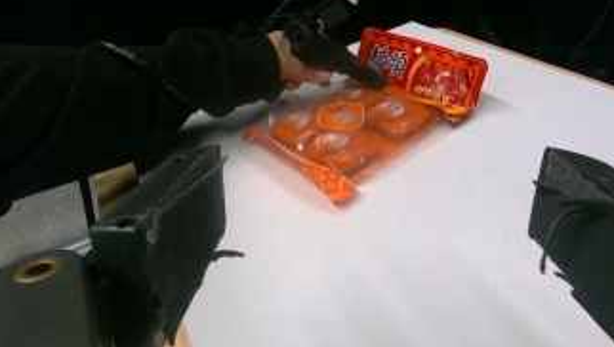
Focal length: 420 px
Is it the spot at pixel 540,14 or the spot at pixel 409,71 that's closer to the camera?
the spot at pixel 409,71
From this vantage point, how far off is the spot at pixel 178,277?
7.6 centimetres
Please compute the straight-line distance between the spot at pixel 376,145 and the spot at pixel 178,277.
35.7 centimetres
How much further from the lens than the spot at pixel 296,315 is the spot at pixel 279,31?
17.0 centimetres
